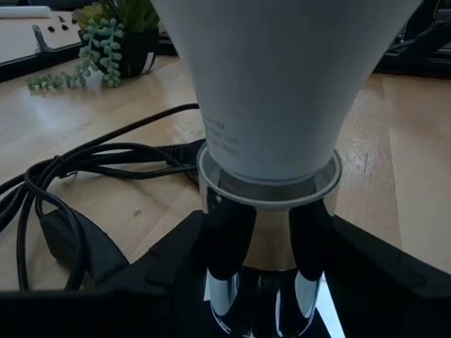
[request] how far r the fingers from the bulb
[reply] 7.0 centimeters
